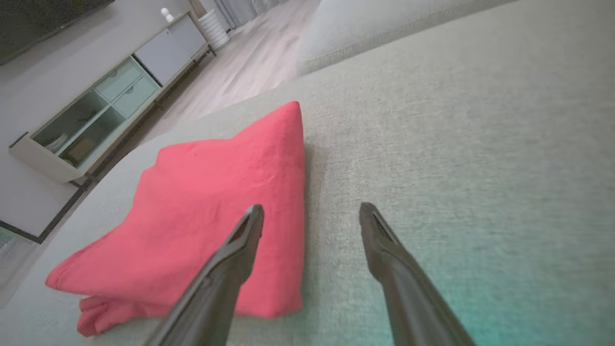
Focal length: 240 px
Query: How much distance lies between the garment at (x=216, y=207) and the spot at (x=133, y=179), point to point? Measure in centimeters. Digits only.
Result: 30.1
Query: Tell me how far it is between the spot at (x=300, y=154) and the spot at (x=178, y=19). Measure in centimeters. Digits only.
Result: 292.0
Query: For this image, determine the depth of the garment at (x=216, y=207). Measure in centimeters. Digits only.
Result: 14.0
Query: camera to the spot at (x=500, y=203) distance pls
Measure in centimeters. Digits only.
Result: 11.0
